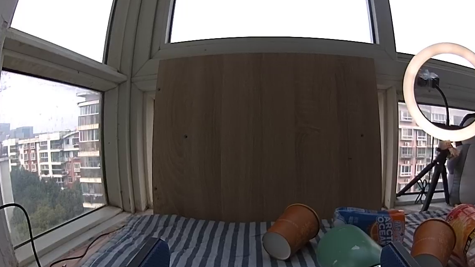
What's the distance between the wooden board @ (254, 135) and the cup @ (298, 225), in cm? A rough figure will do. 26
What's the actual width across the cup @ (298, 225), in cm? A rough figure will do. 6
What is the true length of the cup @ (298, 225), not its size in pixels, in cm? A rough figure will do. 10
